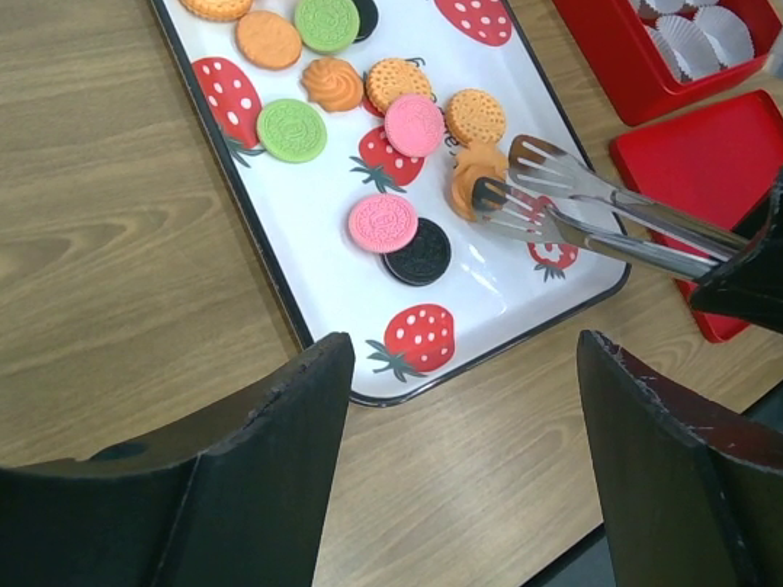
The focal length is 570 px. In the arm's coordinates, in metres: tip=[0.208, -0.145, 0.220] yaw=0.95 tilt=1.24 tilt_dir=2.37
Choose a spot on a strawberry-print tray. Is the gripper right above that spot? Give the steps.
Strawberry-print tray: pixel (313, 266)
Spot straight below the gripper: (323, 416)
Error right in the picture ≈ -0.014 m
Error up in the picture ≈ 0.091 m
Picture right, in the arm's axes = (cos(yaw), sin(yaw)) = (cos(0.95), sin(0.95)) = (0.582, 0.813)
Picture up, in the arm's axes = (-sin(yaw), cos(yaw)) = (-0.813, 0.582)
Move = error right * picture right + error up * picture up = -0.014 * (0.582, 0.813) + 0.091 * (-0.813, 0.582) = (-0.082, 0.042) m
Target = tip + move = (0.208, -0.145) + (-0.082, 0.042) = (0.126, -0.103) m
Distance to move = sqrt((-0.082)^2 + 0.042^2) = 0.092 m
Lined up (within 0.02 m)? 0.092 >= 0.02, so no
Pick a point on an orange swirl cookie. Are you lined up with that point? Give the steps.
Orange swirl cookie: pixel (468, 175)
Spot straight below the gripper: (323, 416)
Error right in the picture ≈ 0.084 m
Error up in the picture ≈ 0.166 m
Picture right, in the arm's axes = (cos(yaw), sin(yaw)) = (cos(0.95), sin(0.95)) = (0.582, 0.813)
Picture up, in the arm's axes = (-sin(yaw), cos(yaw)) = (-0.813, 0.582)
Move = error right * picture right + error up * picture up = 0.084 * (0.582, 0.813) + 0.166 * (-0.813, 0.582) = (-0.086, 0.165) m
Target = tip + move = (0.208, -0.145) + (-0.086, 0.165) = (0.122, 0.020) m
Distance to move = sqrt((-0.086)^2 + 0.165^2) = 0.186 m
Lined up (within 0.02 m)? 0.186 >= 0.02, so no
